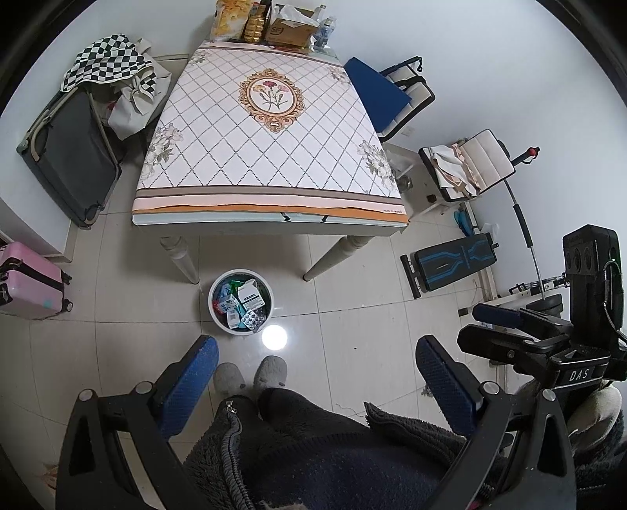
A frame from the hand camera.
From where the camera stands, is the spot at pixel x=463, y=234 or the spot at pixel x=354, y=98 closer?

The closer one is the spot at pixel x=354, y=98.

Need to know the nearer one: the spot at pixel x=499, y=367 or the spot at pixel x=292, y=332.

The spot at pixel x=292, y=332, by the look of it.

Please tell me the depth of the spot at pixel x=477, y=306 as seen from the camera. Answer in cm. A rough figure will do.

Looks like 21 centimetres.

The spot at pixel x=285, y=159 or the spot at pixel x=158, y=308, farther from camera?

The spot at pixel x=158, y=308, by depth.

